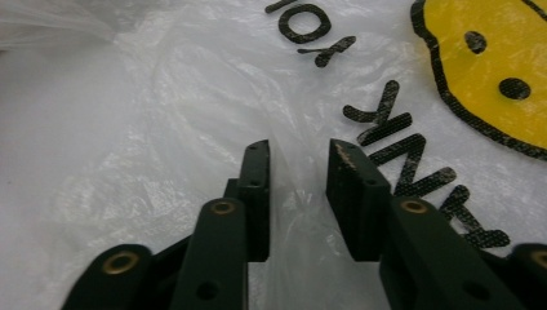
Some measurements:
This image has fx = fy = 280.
Can you estimate how far the surface at <275, 264> is from the bag at <161, 97>?
roughly 11.0 centimetres
I'd like to know the distance between the surface at <115, 182> and the surface at <40, 158>.
roughly 3.9 centimetres
the camera and the bag at <161, 97> less than 30 centimetres apart? Reply YES or NO.
YES
Checking: how far is the surface at <170, 225> from the surface at <159, 36>?
roughly 12.5 centimetres
